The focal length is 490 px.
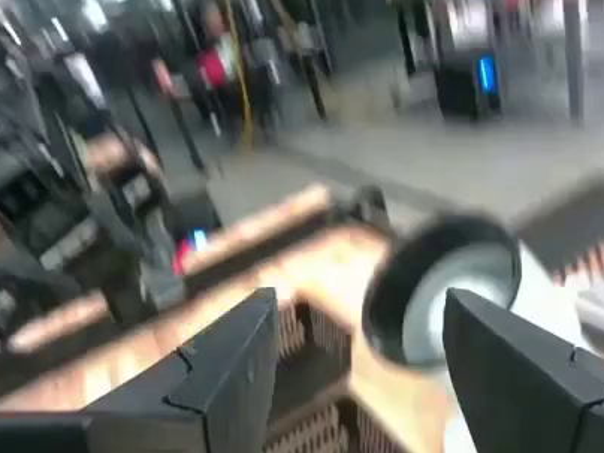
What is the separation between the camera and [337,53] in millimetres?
3928

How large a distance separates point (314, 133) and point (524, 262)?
139.17 inches

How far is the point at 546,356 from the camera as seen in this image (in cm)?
7.2

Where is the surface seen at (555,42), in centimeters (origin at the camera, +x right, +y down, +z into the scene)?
(153.3, -111.2, 287.2)

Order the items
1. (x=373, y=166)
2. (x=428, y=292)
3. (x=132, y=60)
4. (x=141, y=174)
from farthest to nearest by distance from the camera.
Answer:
(x=132, y=60), (x=373, y=166), (x=141, y=174), (x=428, y=292)

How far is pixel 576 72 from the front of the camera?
8.536ft

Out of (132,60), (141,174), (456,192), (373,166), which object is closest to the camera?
(141,174)

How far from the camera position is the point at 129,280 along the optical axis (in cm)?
69.2

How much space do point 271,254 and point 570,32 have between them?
2.58m

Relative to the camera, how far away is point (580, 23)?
2.53m

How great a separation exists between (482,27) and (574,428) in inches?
135.50

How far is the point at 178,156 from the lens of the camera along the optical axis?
11.899ft

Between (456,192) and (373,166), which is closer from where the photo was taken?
(456,192)

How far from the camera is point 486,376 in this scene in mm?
84

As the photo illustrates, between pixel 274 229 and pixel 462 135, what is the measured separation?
7.950 feet

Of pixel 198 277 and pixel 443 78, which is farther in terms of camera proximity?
pixel 443 78

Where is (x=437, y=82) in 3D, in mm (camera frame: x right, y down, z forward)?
(903, -955, 3213)

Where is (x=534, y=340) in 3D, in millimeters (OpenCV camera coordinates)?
(38, 19, 77)

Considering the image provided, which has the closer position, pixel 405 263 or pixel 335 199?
pixel 405 263

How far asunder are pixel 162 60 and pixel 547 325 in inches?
143.70

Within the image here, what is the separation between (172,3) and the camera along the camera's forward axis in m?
3.44

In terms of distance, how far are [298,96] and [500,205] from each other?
2.26 m

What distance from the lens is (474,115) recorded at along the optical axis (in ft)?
9.97
